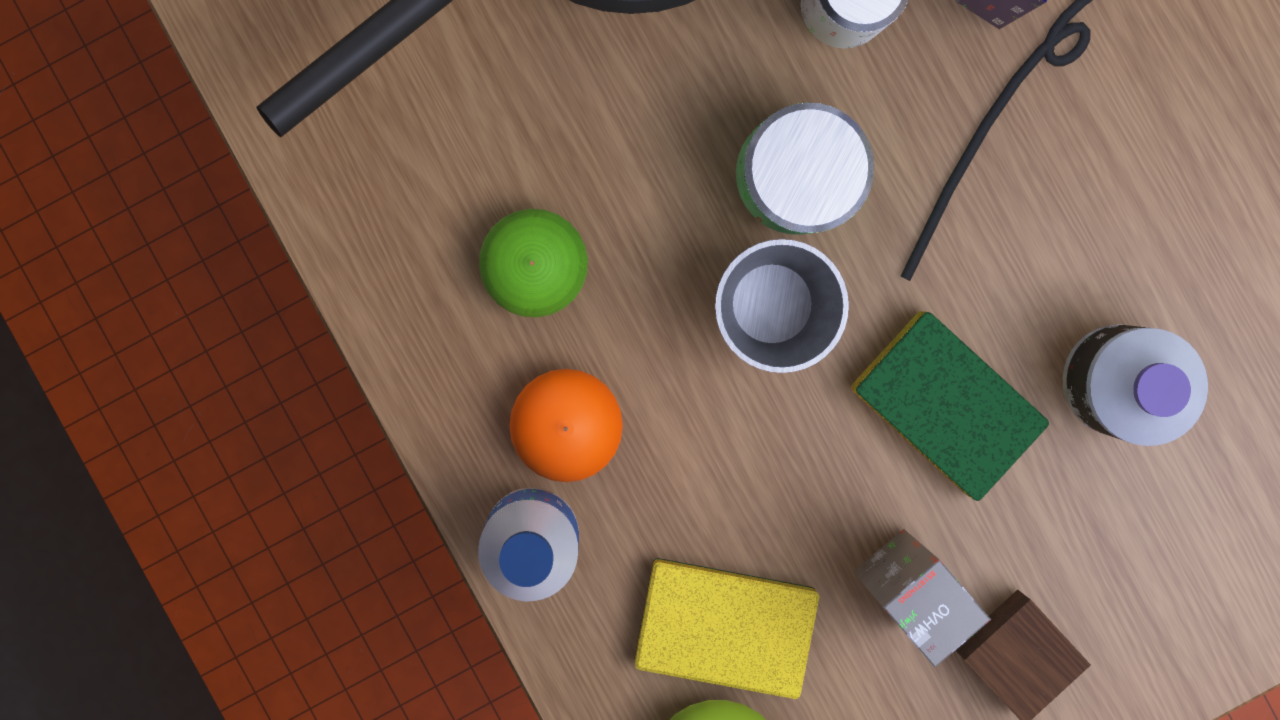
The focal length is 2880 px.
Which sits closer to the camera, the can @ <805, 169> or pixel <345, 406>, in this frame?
the can @ <805, 169>
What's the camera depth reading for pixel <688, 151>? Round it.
1.7m
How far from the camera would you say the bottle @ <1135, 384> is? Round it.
1.6m
